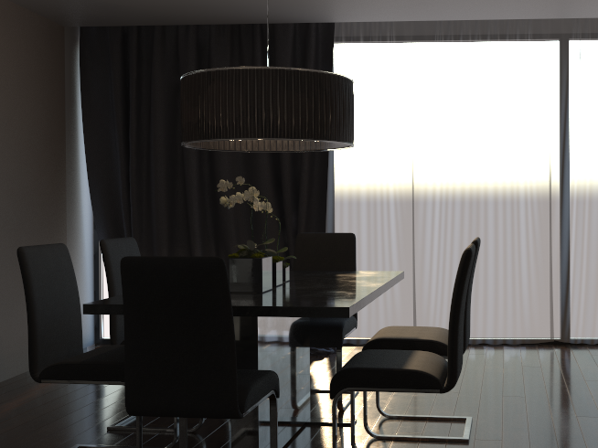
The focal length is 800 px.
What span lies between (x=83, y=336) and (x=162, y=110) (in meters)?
1.92

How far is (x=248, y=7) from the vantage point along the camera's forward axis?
5623mm

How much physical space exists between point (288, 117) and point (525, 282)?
137 inches

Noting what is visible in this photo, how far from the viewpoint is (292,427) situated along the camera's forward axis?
3.93m

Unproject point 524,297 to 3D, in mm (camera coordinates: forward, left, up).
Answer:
(6280, -1798, -591)

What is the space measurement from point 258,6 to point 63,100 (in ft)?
5.79

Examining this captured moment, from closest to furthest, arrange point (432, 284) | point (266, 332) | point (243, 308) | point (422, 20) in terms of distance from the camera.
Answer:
point (243, 308) → point (266, 332) → point (422, 20) → point (432, 284)

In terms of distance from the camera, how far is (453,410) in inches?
172

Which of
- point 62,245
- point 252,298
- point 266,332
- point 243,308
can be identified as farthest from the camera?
point 62,245

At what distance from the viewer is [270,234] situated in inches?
253

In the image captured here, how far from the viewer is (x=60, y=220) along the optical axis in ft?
20.7

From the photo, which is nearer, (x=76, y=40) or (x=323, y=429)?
(x=323, y=429)

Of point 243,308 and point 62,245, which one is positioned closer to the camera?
point 243,308

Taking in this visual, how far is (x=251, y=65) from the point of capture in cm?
637

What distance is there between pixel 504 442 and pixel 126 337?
75.0 inches

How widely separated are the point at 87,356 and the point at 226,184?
95 cm

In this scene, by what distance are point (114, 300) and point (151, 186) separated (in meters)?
3.24

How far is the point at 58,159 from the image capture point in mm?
6279

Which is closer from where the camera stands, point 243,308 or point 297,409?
point 243,308

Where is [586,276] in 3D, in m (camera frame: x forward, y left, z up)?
(6.22, -2.30, -0.42)

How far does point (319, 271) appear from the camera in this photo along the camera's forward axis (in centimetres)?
459

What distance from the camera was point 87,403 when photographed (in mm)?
4820

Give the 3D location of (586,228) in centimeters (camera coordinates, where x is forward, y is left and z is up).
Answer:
(620, -229, -3)
